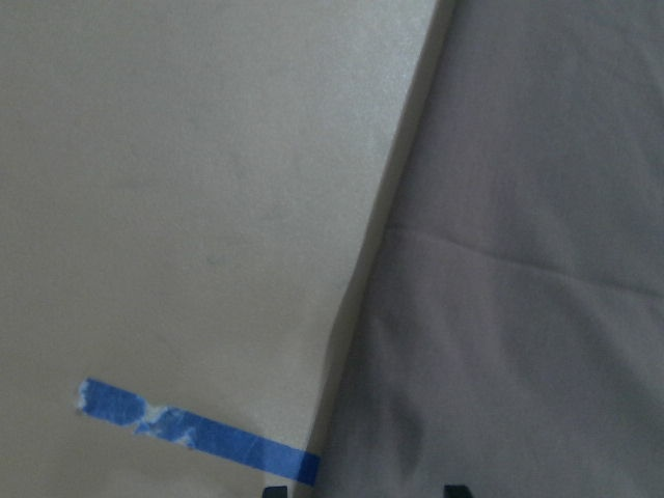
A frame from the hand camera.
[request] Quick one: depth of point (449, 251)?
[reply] Its depth is about 18.9 cm.
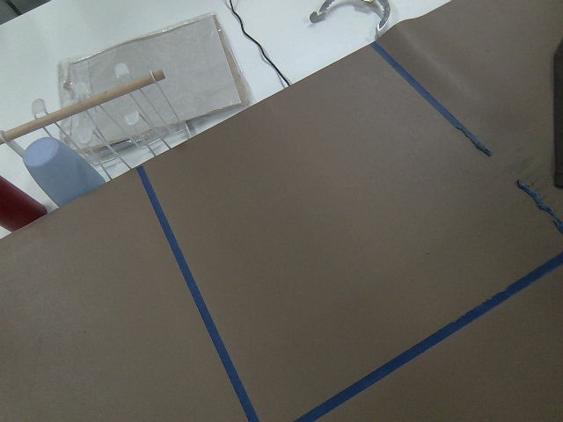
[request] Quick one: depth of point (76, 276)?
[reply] Its depth is about 52.9 cm.
